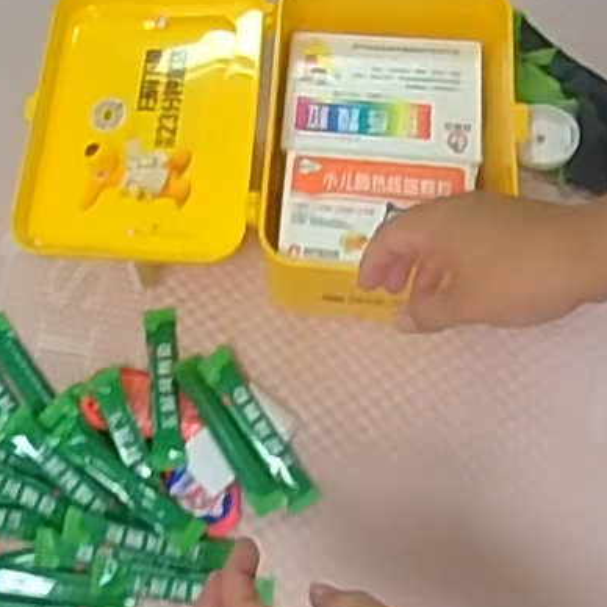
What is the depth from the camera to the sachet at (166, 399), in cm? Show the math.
Opposite edges: (159, 309), (169, 470)
True size across the line of sight ≈ 11.4 cm
Size in the image = √((169 − 159)² + (470 − 309)²) = 161 px
Focal length ≈ 940 px
Depth = focal length × true size ÷ size in the image = 940 × 11.4 ÷ 161 = 66.6 cm
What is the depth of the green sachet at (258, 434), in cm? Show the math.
Opposite edges: (211, 352), (312, 504)
True size across the line of sight ≈ 12.6 cm
Size in the image = √((312 − 211)² + (504 − 352)²) = 182 px
Depth = focal length × true size ÷ size in the image = 940 × 12.6 ÷ 182 = 65.1 cm
